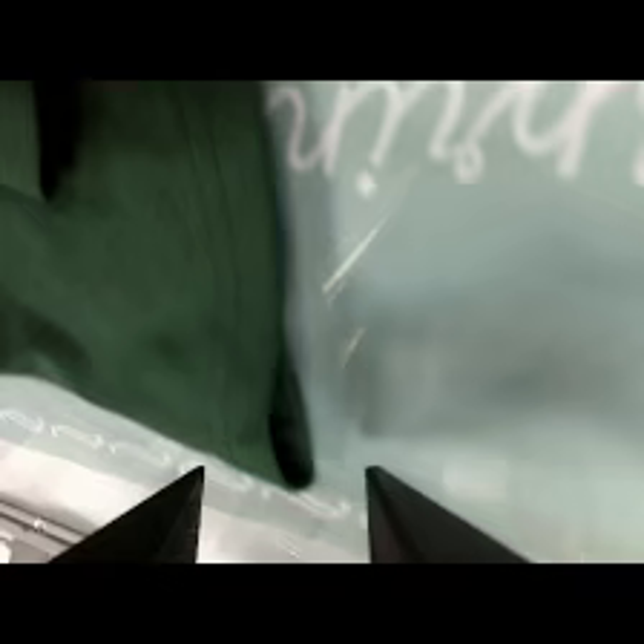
**Figure out whether the spot at <150, 527> or the spot at <242, 352> is nearer the camera.**
spot at <150, 527>

**Between the spot at <432, 481> and the spot at <303, 245>, what's closest to the camera?**
spot at <303, 245>

**Using depth, how far is the spot at <432, 481> from the spot at <303, 245> in cm? Roughly is fine.**
8

**What's the depth to the spot at <303, 323> in cm? Roughly is fine.**
18

**Compute the depth of the spot at <392, 481> in camera coordinates. Measure in cm. Roughly is fine.**
18

**distance from the spot at <150, 527> to the spot at <280, 202> in cm? Roughly is fine.**
8

**how about the spot at <280, 202>, is it farther than 30 cm from the camera
Answer yes or no.**
no

**Roughly how far is the spot at <392, 481> from the spot at <303, 323> in the actual scene in cm? Roughly is fine.**
5

